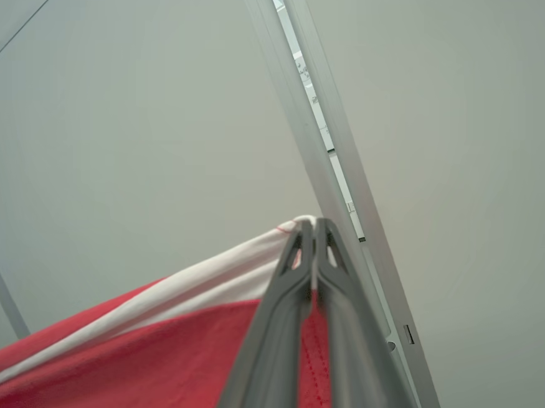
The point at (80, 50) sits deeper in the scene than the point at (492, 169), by 218 mm.
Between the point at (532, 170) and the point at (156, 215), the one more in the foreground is the point at (532, 170).
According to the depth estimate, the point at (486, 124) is 375 mm from the camera.
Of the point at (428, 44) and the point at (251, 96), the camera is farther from the point at (251, 96).
